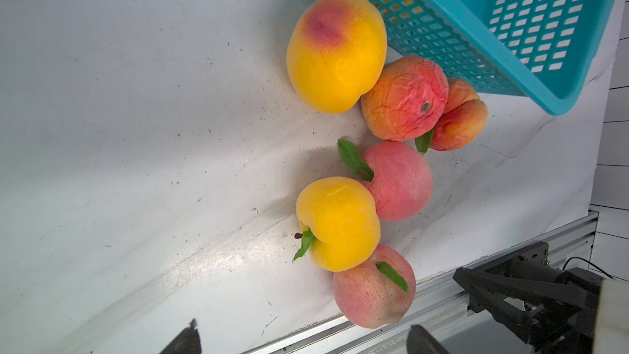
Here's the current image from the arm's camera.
In which direction, left or right, would the teal basket @ column 512, row 36 need to slide to be horizontally centred in this wrist-camera image? Answer in JSON.
=> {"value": "left"}
Between the peach @ column 372, row 300 and the green leaf @ column 348, row 151, which object is the farther one from the gripper's fingertips? Answer in JSON.
=> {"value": "green leaf"}
If someone slid the green leaf @ column 348, row 151 over to the teal basket @ column 512, row 36, would it travel up or down in the frame? Answer in JSON.
=> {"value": "up"}
